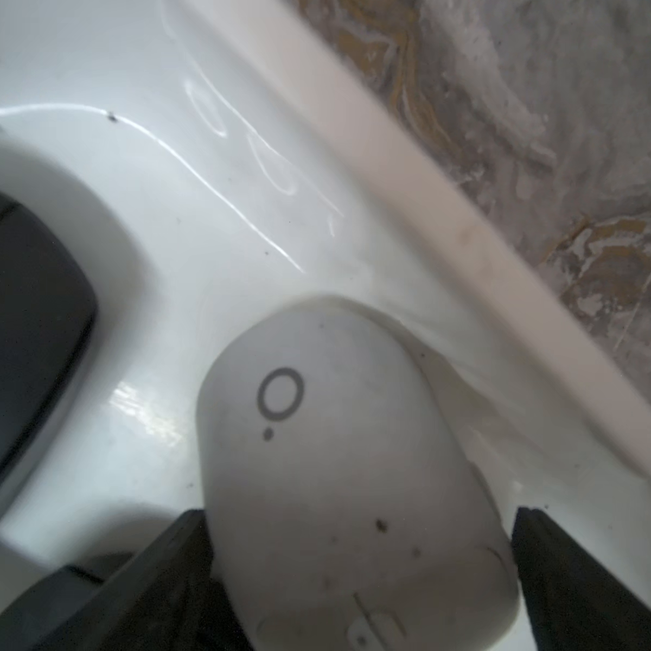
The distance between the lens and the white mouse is 2.9 inches.
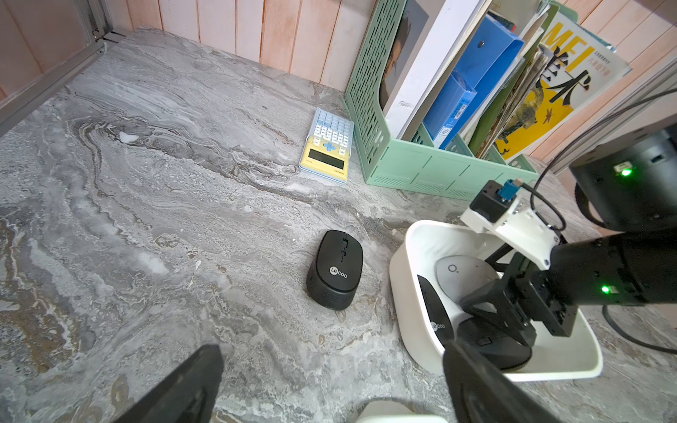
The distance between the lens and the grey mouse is 12.2 inches.
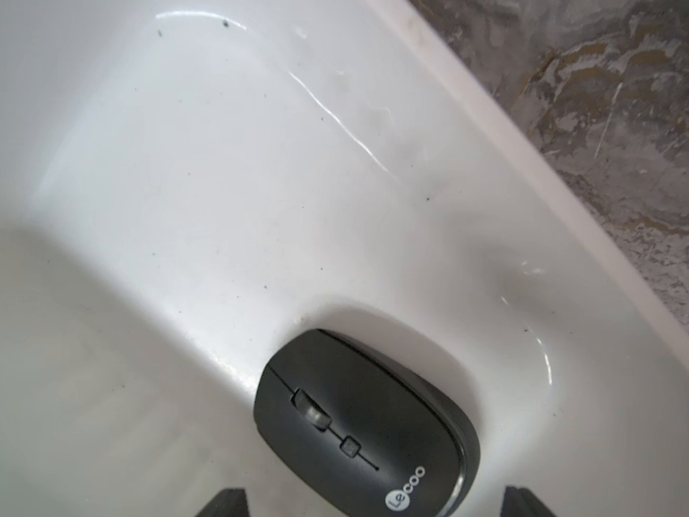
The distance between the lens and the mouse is 5.4 inches.
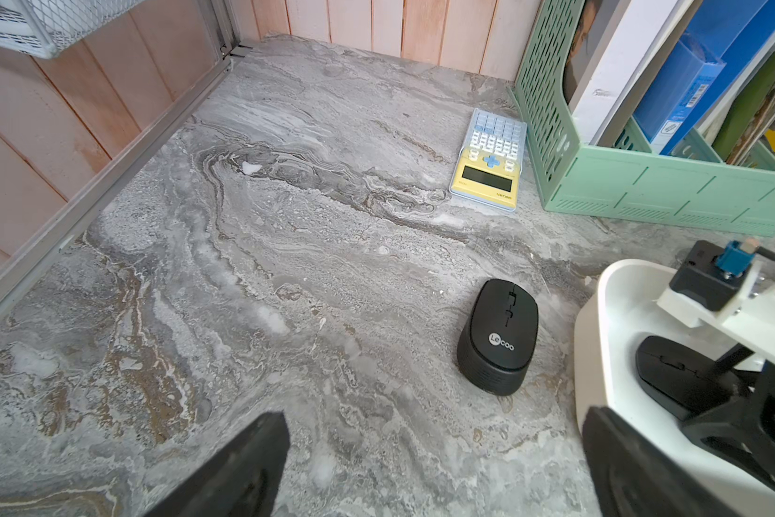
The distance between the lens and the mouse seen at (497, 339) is 9.6 inches.
